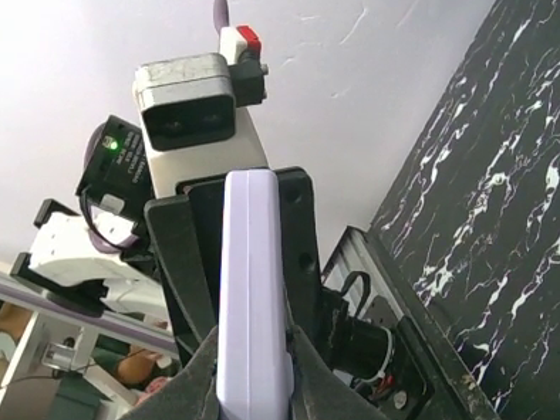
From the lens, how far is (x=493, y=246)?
52.6 cm

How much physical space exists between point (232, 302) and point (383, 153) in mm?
777

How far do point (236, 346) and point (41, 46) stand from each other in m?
0.79

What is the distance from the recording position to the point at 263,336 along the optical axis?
0.10m

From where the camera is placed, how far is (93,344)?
1032mm

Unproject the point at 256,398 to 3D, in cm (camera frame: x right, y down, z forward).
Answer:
(-0.4, 3.1, 9.0)

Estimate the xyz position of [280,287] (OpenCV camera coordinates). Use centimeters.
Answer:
(0.0, 1.5, 10.7)

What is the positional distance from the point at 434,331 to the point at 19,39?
65.4cm

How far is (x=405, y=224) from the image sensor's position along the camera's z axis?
28.41 inches

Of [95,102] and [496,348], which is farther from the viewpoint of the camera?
[95,102]

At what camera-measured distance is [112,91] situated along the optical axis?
0.80 meters

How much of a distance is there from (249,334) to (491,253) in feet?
1.56

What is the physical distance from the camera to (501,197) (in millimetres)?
550

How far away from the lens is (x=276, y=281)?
0.11m

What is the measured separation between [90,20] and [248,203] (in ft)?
2.41

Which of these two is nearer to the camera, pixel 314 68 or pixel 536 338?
pixel 536 338

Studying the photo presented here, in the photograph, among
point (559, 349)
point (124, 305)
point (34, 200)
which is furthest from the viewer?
point (34, 200)

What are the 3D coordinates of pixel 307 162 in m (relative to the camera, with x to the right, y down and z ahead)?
(0.041, -0.070, 0.854)

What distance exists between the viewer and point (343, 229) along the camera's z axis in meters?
0.90

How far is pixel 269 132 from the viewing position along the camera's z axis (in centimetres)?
83.6

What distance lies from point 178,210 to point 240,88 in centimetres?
6.4

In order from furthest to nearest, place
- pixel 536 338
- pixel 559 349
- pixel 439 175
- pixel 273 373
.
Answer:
pixel 439 175 → pixel 536 338 → pixel 559 349 → pixel 273 373

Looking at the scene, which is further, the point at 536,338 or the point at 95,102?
the point at 95,102
